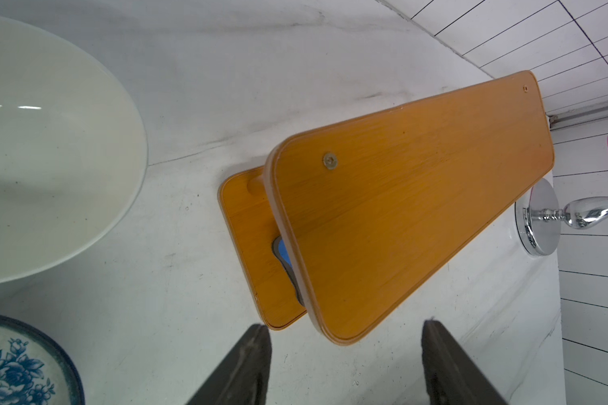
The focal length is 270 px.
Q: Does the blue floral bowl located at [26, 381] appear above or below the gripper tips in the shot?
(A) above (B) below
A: (B) below
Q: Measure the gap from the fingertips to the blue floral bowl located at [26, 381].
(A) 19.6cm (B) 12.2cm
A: (A) 19.6cm
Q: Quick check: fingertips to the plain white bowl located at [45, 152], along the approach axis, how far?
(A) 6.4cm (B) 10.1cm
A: (B) 10.1cm
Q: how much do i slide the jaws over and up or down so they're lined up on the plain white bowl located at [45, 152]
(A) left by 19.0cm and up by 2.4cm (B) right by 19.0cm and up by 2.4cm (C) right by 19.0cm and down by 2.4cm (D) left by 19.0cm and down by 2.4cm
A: (A) left by 19.0cm and up by 2.4cm
